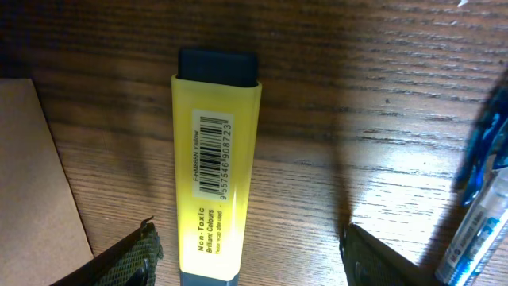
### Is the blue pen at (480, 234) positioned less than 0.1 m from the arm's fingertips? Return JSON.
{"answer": true}

